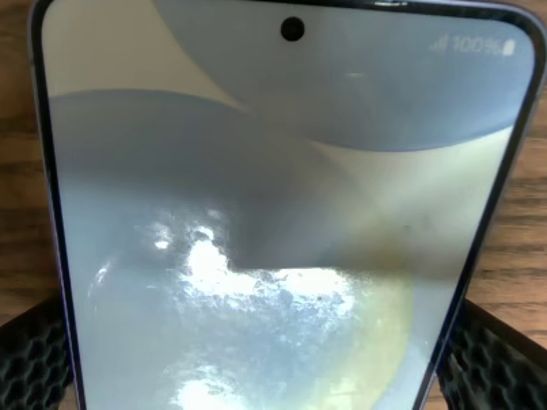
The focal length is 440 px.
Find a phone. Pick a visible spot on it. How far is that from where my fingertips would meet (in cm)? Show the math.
Where the fingertips would meet: at (239, 322), depth ~ 9.5 cm
Phone: at (284, 124), depth ~ 7.1 cm
Forward = object depth - fingertip depth = 7.1 - 9.5 = -2.4 cm
Right of the fingertips ~ 0.7 cm
Down from the fingertips ~ -4.0 cm
Straight-line distance = sqrt(forward**2 + right**2 + down**2) = sqrt((-2.4)**2 + 0.7**2 + (-4.0)**2) = 4.7 cm
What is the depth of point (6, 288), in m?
0.092
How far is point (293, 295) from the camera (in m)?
0.085
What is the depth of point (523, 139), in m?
0.078
